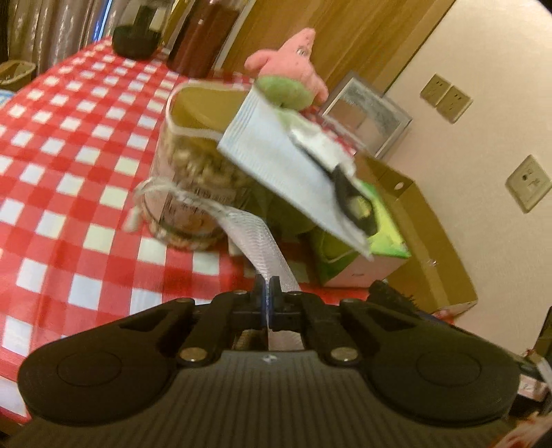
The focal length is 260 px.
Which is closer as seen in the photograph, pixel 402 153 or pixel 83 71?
pixel 83 71

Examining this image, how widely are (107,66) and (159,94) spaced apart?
16.0 cm

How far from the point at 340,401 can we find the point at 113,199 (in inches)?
10.75

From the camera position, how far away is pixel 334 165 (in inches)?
8.46

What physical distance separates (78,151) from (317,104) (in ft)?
1.994

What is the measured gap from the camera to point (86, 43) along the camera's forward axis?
0.998m

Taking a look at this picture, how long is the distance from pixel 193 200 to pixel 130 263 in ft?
0.283

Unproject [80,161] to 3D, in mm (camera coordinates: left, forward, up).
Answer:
(223, 240, 68)

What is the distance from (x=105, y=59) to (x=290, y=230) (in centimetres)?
54.2

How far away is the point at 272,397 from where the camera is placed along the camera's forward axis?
46 mm

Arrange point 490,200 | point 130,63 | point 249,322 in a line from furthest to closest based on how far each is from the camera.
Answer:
1. point 130,63
2. point 490,200
3. point 249,322

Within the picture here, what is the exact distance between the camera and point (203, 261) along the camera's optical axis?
9.86 inches

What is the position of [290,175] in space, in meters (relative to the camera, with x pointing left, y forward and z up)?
(-0.016, 0.188, 0.032)

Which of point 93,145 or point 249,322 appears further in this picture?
point 93,145

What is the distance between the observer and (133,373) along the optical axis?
4.7 centimetres

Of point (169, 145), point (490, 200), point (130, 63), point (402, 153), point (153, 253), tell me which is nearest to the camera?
point (169, 145)

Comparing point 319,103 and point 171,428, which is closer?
point 171,428

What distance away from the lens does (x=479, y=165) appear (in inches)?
16.39

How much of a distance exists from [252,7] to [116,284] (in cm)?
70.2

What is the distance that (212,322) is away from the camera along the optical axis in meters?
0.077

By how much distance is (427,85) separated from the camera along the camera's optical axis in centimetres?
57.0

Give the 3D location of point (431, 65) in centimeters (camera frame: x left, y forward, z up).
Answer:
(-49.1, 56.1, 46.4)

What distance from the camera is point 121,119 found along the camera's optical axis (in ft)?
1.045
